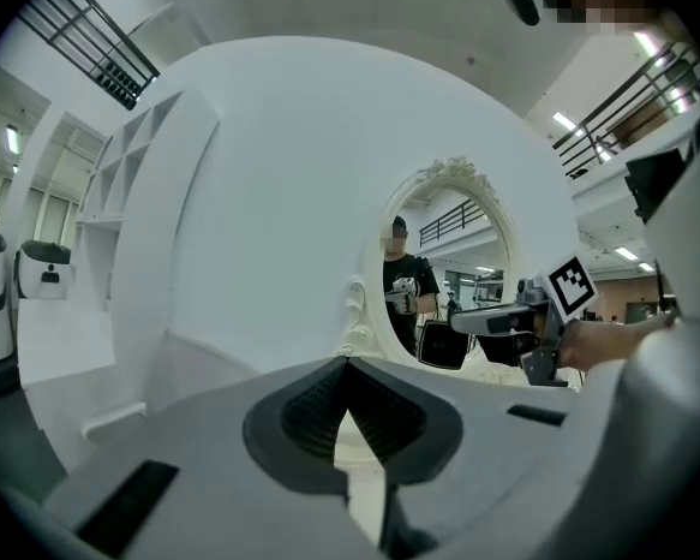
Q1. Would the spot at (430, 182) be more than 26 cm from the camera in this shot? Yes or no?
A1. Yes.

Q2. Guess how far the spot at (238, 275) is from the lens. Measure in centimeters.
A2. Somewhere near 55.7 cm.

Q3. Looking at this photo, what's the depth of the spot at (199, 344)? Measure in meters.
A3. 0.496 m, roughly.

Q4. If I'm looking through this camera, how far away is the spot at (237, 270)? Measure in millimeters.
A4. That's 557 mm.

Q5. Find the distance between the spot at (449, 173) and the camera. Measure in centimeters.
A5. It's about 47.9 cm away.

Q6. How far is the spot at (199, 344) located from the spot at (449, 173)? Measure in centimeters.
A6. Around 100.1 cm, point to point.

